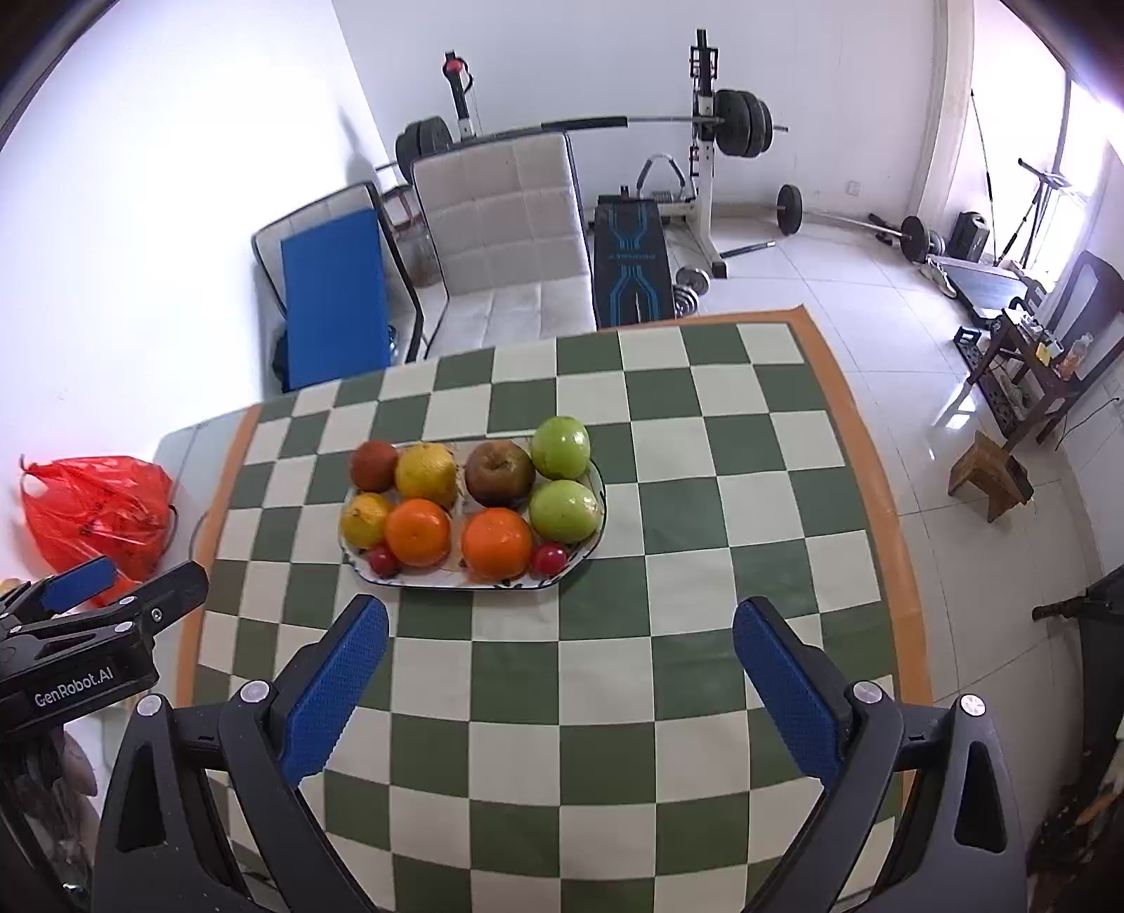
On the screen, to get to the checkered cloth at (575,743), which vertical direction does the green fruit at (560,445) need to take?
down
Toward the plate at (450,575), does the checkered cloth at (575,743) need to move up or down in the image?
up
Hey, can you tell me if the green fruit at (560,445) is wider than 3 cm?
yes
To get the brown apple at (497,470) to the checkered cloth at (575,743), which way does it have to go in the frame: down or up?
down
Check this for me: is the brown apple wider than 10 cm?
no
